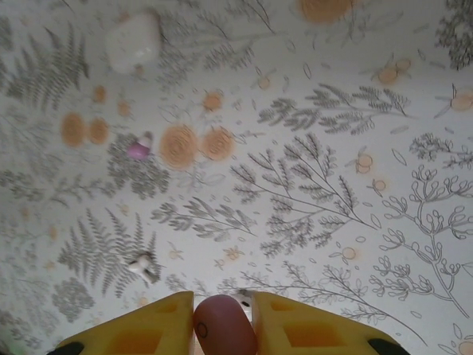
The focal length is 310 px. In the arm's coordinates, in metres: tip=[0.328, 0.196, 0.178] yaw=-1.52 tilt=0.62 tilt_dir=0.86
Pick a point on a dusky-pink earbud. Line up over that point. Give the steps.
Dusky-pink earbud: pixel (226, 341)
Where the gripper would land: (224, 306)
Error right in the picture ≈ 0.004 m
Error up in the picture ≈ -0.007 m
Picture right, in the arm's axes = (cos(yaw), sin(yaw)) = (cos(-1.52), sin(-1.52)) = (0.051, -0.999)
Picture up, in the arm's axes = (-sin(yaw), cos(yaw)) = (0.999, 0.051)
Move = error right × picture right + error up × picture up = 0.004 × (0.051, -0.999) + (-0.007) × (0.999, 0.051) = (-0.007, -0.004) m
Goal = tip + move = (0.328, 0.196) + (-0.007, -0.004) = (0.321, 0.192) m
Length of the move = √((-0.007)² + (-0.004)²) = 0.008 m
Already lined up (within 0.02 m)? 0.008 < 0.02, so yes
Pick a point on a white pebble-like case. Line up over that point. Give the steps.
White pebble-like case: pixel (132, 44)
Where the gripper would land: (224, 306)
Error right in the picture ≈ -0.160 m
Error up in the picture ≈ 0.163 m
Picture right, in the arm's axes = (cos(yaw), sin(yaw)) = (cos(-1.52), sin(-1.52)) = (0.051, -0.999)
Picture up, in the arm's axes = (-sin(yaw), cos(yaw)) = (0.999, 0.051)
Move = error right × picture right + error up × picture up = -0.160 × (0.051, -0.999) + 0.163 × (0.999, 0.051) = (0.155, 0.168) m
Goal = tip + move = (0.328, 0.196) + (0.155, 0.168) = (0.483, 0.364) m
Length of the move = √(0.155² + 0.168²) = 0.229 m
Already lined up (within 0.02 m)? 0.229 ≥ 0.02, so no
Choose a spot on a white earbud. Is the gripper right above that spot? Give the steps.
White earbud: pixel (144, 267)
Where the gripper would land: (224, 306)
Error right in the picture ≈ -0.168 m
Error up in the picture ≈ -0.048 m (as if seen from straight overhead; perspective puts the point's pixel above the landing spot)
Picture right, in the arm's axes = (cos(yaw), sin(yaw)) = (cos(-1.52), sin(-1.52)) = (0.051, -0.999)
Picture up, in the arm's axes = (-sin(yaw), cos(yaw)) = (0.999, 0.051)
Move = error right × picture right + error up × picture up = -0.168 × (0.051, -0.999) + (-0.048) × (0.999, 0.051) = (-0.057, 0.165) m
Goal = tip + move = (0.328, 0.196) + (-0.057, 0.165) = (0.271, 0.361) m
Length of the move = √((-0.057)² + 0.165²) = 0.175 m
Lined up (within 0.02 m)? 0.175 ≥ 0.02, so no
